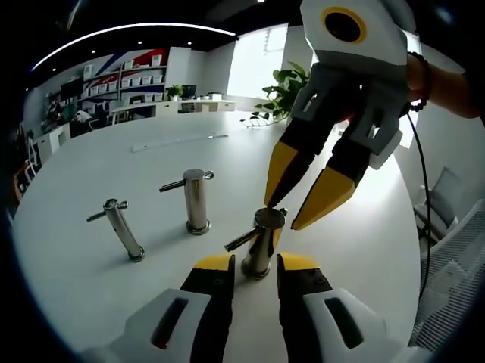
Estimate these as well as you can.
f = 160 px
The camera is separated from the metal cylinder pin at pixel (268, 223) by 9.8 cm.
